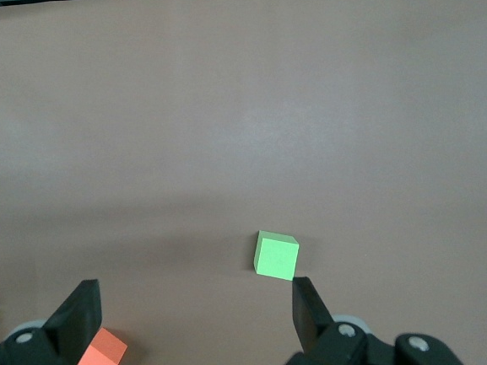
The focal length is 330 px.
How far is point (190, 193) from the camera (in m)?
0.59
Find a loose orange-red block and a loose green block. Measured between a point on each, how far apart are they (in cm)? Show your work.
Loose orange-red block: at (103, 349), depth ≈ 54.3 cm
Loose green block: at (277, 256), depth ≈ 52.8 cm
Gap in the image plane ≈ 33.0 cm
Depth gap = 54.3 − 52.8 = 1.5 cm
Distance = √(gap in the image plane² + depth gap²) = √(33.0² + 1.5²) = 33.0 cm
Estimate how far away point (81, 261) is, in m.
0.59
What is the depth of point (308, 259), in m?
0.58
